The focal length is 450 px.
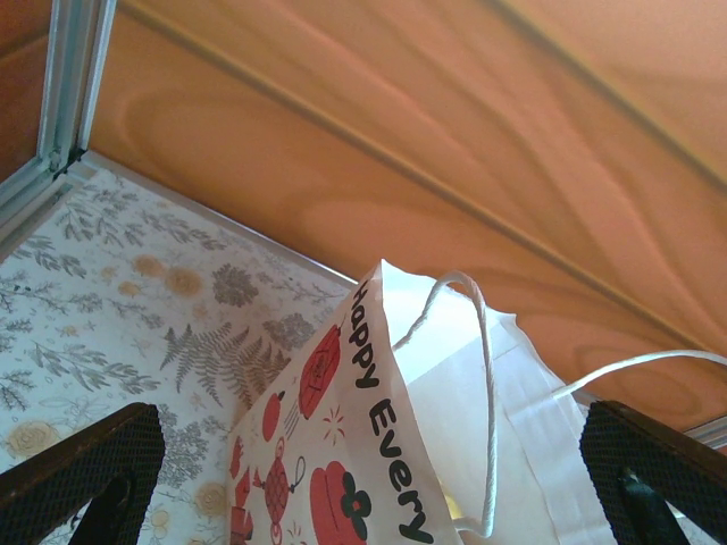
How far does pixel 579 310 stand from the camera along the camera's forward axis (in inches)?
27.99

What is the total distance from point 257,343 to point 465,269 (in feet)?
1.087

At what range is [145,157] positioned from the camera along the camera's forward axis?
1.873ft

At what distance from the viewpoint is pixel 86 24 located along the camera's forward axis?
451mm

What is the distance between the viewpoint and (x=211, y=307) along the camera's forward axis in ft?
1.621

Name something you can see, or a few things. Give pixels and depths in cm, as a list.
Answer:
- bag (342, 455): 22.3 cm

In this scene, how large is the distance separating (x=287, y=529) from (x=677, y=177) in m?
0.587

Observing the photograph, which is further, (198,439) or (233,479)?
(198,439)

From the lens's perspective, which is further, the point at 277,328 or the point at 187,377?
the point at 277,328

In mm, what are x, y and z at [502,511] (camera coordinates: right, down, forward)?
(94, 163, 297)

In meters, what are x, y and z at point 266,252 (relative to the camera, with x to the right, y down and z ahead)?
(-0.131, -0.025, 0.594)

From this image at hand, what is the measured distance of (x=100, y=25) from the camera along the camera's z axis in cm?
46.1

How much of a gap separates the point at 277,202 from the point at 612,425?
1.841 ft

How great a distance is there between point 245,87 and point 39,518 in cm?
51.4

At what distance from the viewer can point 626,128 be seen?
0.511 m

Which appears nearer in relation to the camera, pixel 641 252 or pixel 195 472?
pixel 195 472

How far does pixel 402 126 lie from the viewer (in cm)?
52.7

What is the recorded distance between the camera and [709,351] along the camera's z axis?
753 mm
